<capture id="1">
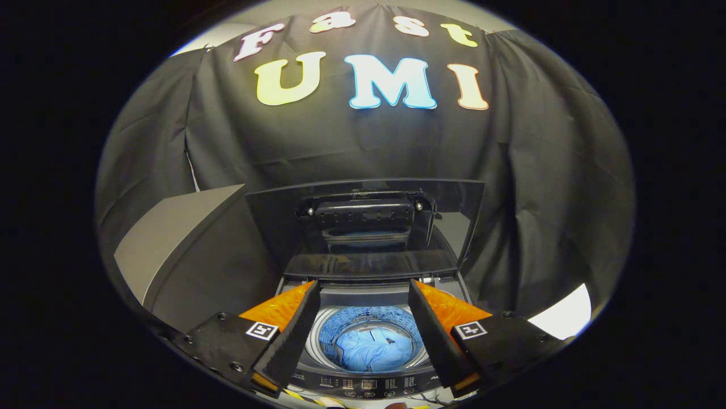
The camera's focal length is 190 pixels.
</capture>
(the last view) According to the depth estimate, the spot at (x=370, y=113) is 61.5 cm from the camera.
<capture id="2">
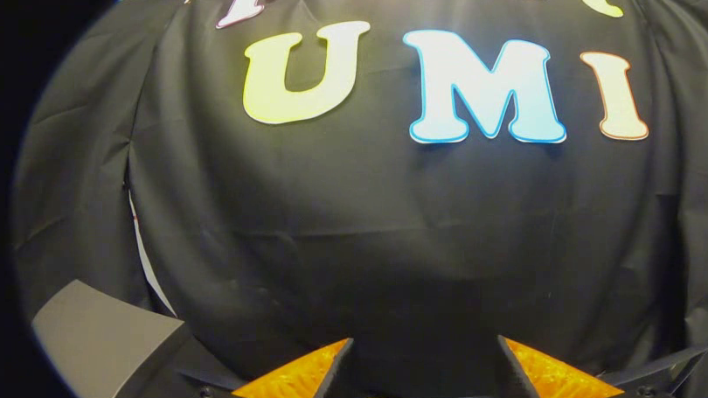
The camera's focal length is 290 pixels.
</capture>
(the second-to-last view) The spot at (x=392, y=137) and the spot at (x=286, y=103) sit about 47.3 cm from each other.
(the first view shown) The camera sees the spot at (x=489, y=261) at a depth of 89.5 cm.
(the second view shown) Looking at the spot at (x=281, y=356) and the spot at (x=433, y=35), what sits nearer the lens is the spot at (x=433, y=35).
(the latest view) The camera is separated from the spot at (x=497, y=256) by 54.8 cm.
